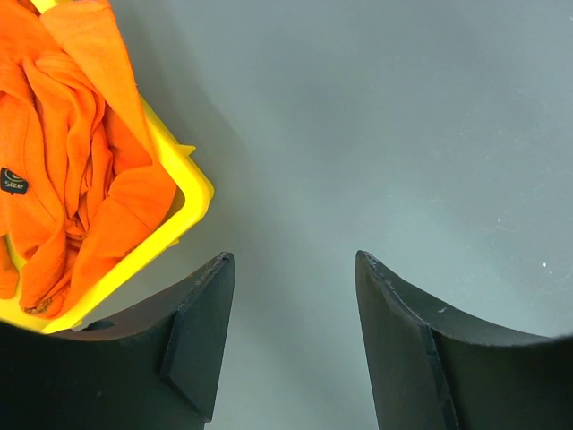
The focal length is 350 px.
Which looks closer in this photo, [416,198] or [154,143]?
[154,143]

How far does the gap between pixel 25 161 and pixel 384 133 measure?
0.244m

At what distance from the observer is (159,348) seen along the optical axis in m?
0.070

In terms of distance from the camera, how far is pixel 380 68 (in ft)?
0.803

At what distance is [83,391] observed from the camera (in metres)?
0.051

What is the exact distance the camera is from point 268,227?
0.277 metres

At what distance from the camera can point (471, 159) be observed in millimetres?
244

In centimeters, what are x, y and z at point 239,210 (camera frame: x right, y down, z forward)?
(-4.1, -0.4, 27.8)

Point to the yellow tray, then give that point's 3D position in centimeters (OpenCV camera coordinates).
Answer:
[183, 210], at (-6.9, -0.3, 22.4)

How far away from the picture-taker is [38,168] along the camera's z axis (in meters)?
0.227

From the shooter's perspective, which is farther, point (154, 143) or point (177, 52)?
point (177, 52)

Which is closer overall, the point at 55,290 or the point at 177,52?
the point at 55,290

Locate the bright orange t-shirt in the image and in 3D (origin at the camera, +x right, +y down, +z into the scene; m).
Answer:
(63, 161), at (-0.154, -0.036, 0.234)

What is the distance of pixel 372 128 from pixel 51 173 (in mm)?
223

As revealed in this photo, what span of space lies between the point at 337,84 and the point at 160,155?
0.434ft

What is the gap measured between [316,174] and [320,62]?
80 mm

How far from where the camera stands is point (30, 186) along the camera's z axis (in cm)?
22.6

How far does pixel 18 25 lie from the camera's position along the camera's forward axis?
0.779 ft

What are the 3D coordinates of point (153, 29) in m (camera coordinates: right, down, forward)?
(-0.107, -0.144, 0.268)
